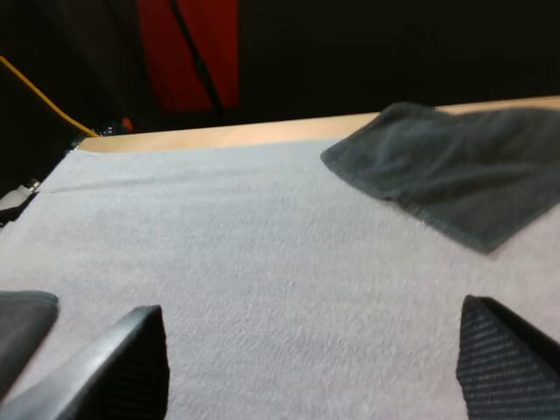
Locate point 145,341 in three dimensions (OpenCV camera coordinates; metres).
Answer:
(-0.026, 0.023, 0.098)

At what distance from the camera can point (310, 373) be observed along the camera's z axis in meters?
0.48

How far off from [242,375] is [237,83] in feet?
3.36

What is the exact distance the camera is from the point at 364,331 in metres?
0.49

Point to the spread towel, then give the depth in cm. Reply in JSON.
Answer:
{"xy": [454, 166], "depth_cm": 62.1}

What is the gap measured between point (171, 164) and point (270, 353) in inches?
17.05

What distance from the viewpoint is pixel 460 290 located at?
19.41 inches

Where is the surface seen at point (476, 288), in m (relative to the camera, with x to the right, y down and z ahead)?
(0.173, 0.064, 0.489)

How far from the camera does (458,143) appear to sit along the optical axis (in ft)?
2.09

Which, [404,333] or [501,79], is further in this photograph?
[501,79]

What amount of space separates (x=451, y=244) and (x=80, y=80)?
1.18 metres

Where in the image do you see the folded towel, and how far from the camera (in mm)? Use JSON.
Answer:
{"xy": [21, 319], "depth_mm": 615}

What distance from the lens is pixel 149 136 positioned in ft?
3.15

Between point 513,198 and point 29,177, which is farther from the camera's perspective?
point 29,177

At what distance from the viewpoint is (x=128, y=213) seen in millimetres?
780

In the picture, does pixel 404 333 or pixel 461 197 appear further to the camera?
pixel 461 197

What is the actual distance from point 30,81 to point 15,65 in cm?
4.8

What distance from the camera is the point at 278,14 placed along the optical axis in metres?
1.16

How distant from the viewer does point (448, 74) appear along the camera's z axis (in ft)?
3.49
